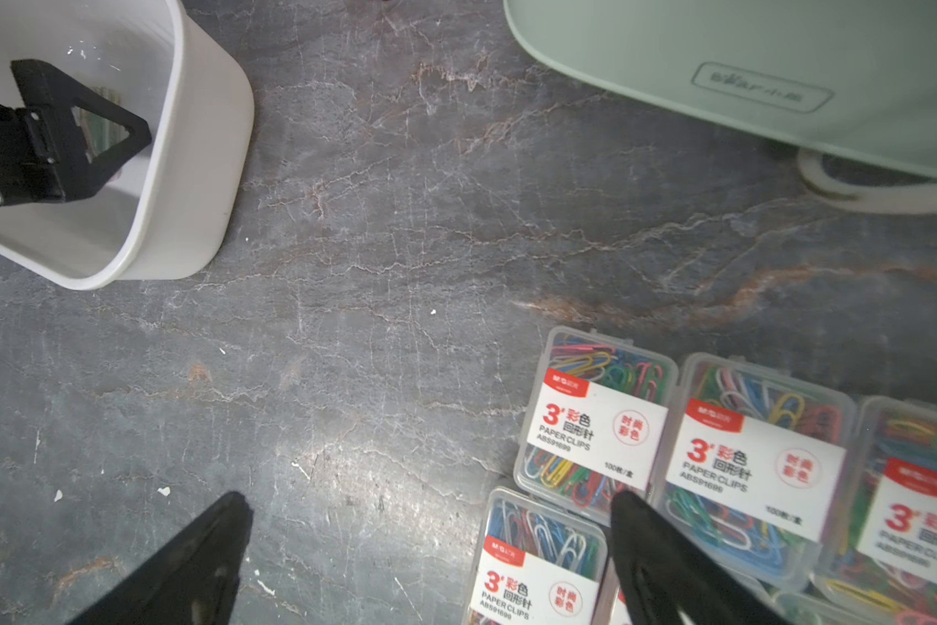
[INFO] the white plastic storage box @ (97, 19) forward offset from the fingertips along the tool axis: 252 millimeters
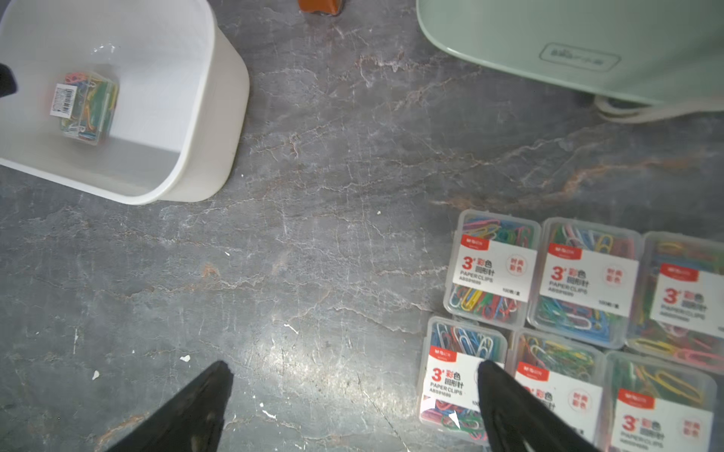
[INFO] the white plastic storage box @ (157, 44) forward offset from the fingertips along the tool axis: 254 millimeters
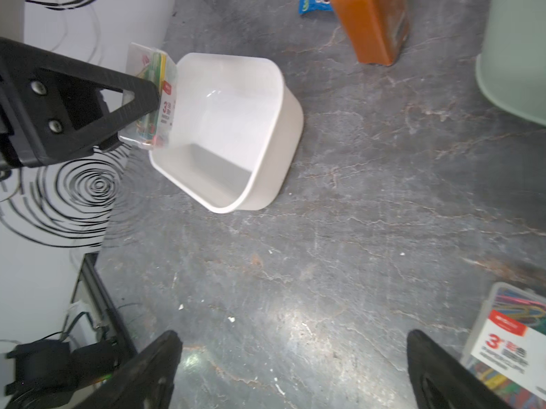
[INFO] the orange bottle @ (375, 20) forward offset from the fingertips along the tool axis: 167 millimeters
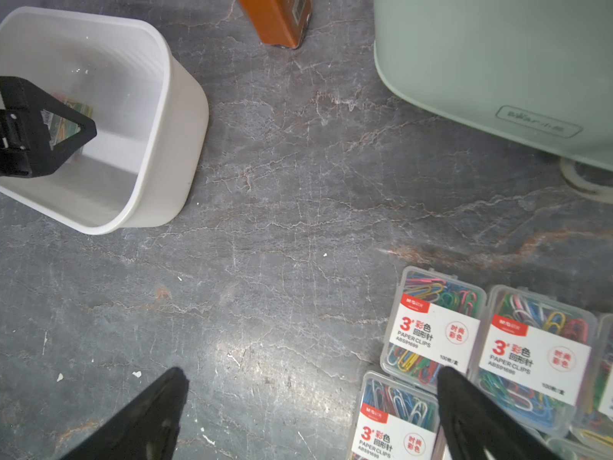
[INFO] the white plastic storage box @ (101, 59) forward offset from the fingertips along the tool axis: 262 millimeters
